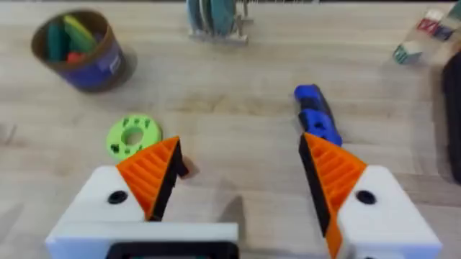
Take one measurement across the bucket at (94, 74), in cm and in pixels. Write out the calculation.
Actual size ≈ 13.3 cm
Edge pixels: (62, 76), (105, 18)
Apparent size = √((105 − 62)² + (76 − 18)²) = 72 px
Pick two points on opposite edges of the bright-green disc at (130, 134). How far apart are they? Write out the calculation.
Actual size ≈ 8.9 cm
Edge pixels: (107, 147), (156, 121)
Apparent size = √((156 − 107)² + (147 − 121)²) = 55 px
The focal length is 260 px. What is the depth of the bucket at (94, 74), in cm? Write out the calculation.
Depth = focal length × actual size ÷ apparent size = 260 × 13.3 ÷ 72 = 48.0 cm
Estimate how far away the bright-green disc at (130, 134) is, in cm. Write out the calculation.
Depth = focal length × actual size ÷ apparent size = 260 × 8.9 ÷ 55 = 42.1 cm
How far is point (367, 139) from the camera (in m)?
0.441
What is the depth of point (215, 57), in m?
0.548
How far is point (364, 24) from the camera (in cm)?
57.0
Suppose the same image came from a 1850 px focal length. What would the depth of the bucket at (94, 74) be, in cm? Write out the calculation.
Depth = focal length × actual size ÷ apparent size = 1850 × 13.3 ÷ 72 = 341.7 cm
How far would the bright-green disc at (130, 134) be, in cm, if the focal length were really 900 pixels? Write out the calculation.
Depth = focal length × actual size ÷ apparent size = 900 × 8.9 ÷ 55 = 145.6 cm
